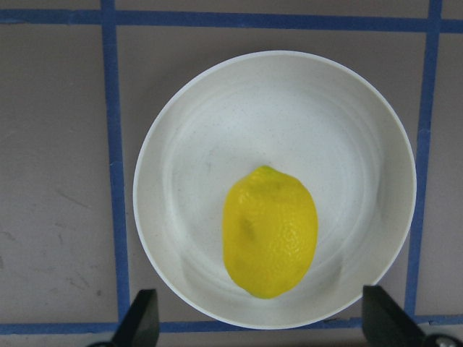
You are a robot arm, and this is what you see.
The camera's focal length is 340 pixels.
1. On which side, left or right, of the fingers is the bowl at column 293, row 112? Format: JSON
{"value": "right"}
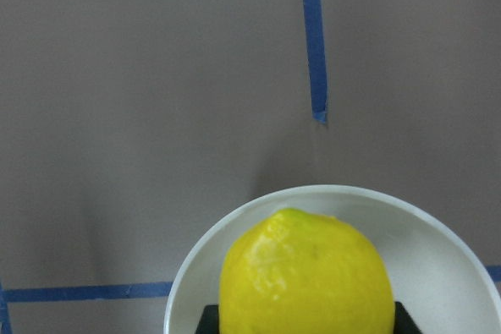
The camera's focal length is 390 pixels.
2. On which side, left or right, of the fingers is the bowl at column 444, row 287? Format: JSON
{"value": "right"}
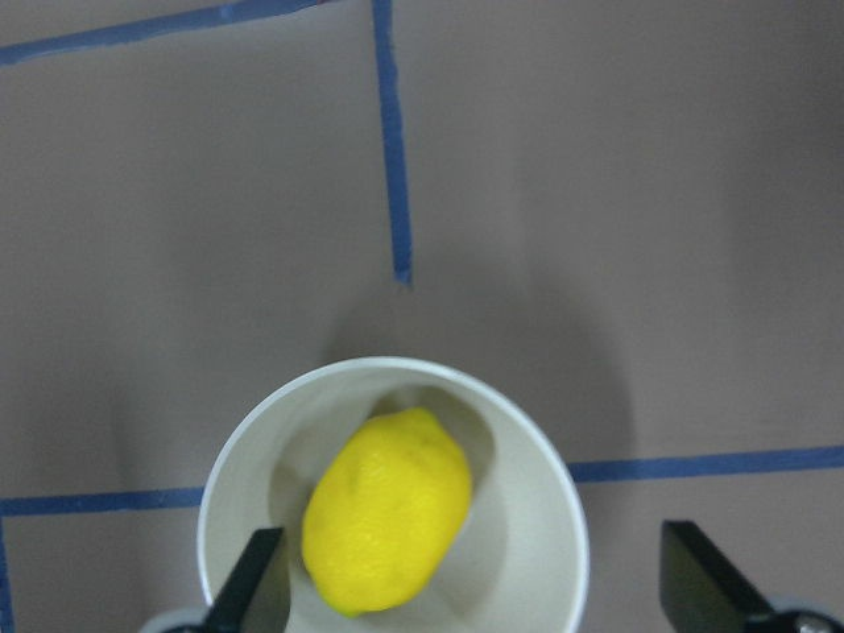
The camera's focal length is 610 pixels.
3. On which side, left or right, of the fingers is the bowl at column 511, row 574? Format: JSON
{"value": "right"}
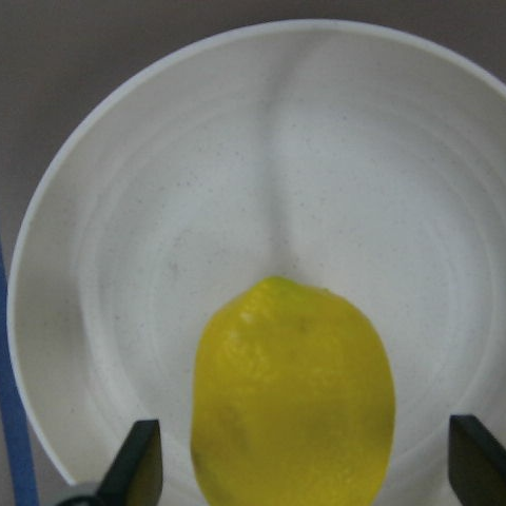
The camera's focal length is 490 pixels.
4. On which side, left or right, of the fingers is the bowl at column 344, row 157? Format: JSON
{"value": "right"}
